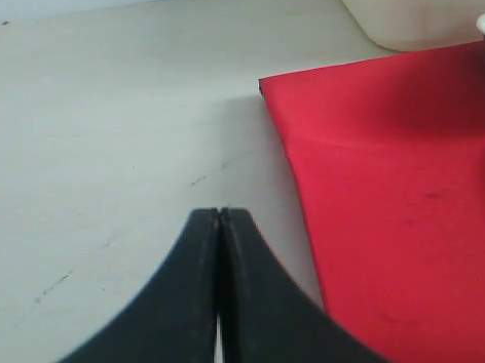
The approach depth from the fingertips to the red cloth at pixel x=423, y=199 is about 18.0 centimeters.
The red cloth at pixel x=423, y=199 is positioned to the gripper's right.
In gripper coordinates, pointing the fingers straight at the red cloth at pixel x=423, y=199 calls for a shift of 12.8 centimeters to the right and 9.3 centimeters down.
